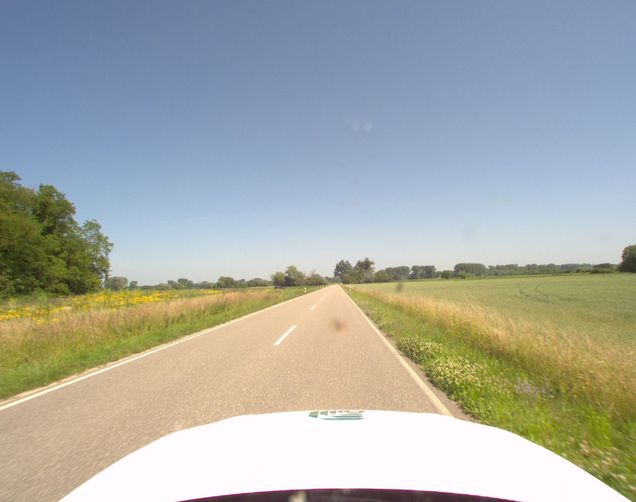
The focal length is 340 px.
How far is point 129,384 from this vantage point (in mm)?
5342

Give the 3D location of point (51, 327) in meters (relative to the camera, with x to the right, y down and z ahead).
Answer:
(-7.87, 2.27, 10.34)

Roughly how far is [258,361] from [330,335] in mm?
3415

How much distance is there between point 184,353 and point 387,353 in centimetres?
460

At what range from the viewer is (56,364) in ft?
22.1

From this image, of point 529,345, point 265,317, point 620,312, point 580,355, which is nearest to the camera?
point 580,355

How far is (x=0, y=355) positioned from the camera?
27.7ft

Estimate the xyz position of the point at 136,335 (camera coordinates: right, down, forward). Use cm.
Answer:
(-611, 286, 1165)

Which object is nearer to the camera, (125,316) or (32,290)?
(125,316)

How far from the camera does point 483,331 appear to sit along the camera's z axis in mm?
7615

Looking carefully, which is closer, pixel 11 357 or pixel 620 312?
pixel 11 357

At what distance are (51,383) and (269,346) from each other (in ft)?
13.6

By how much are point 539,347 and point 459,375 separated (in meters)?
1.86

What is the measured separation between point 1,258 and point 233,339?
55411 millimetres

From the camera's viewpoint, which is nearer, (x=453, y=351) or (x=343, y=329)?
(x=453, y=351)

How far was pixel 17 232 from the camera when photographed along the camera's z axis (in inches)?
1795

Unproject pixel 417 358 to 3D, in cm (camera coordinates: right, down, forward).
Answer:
(194, 206, 638)

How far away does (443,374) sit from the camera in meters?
4.93

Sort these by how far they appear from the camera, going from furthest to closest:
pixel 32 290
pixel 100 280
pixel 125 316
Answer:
pixel 100 280, pixel 32 290, pixel 125 316

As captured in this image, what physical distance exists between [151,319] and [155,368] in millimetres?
7821

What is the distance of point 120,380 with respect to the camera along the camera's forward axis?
226 inches

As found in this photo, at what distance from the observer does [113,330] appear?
33.1 ft

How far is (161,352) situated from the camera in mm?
8019
